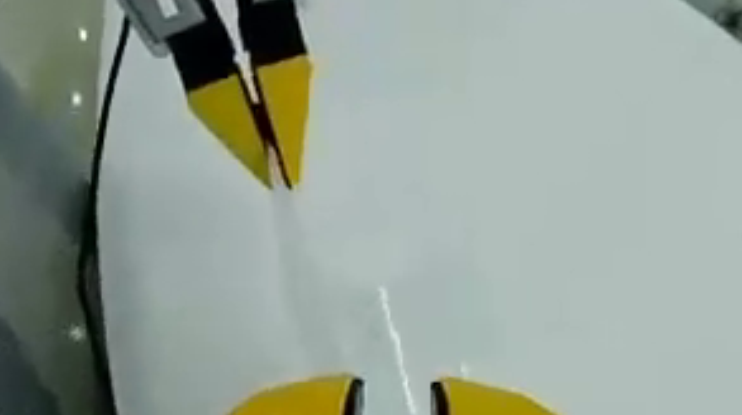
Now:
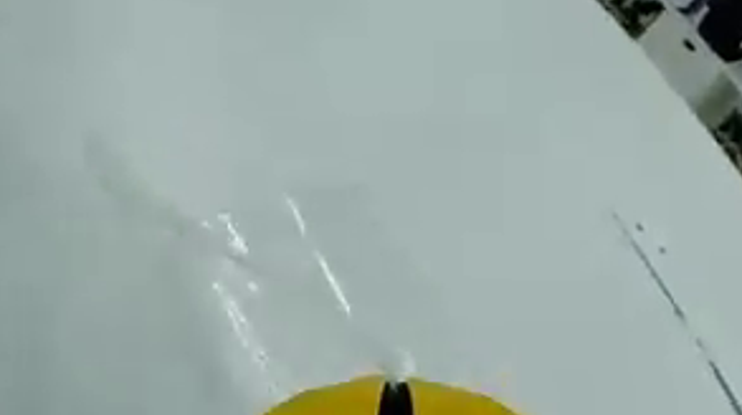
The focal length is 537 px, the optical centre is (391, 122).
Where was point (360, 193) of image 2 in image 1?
[510, 243]
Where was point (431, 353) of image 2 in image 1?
[569, 354]
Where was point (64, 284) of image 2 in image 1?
[301, 327]
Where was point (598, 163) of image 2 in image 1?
[721, 185]
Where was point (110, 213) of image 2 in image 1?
[328, 278]
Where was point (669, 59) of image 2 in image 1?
out of view
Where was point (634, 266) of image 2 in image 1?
out of view
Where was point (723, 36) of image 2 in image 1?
out of view
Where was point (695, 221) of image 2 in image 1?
out of view
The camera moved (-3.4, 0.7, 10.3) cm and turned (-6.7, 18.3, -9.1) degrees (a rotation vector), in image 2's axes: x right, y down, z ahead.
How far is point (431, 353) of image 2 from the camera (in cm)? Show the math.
In image 1: (569, 354)
Lens distortion: too large to triangulate
Depth ~ 26.1 cm
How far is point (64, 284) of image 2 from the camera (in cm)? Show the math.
In image 1: (301, 327)
Lens distortion: too large to triangulate
Depth ~ 18.2 cm
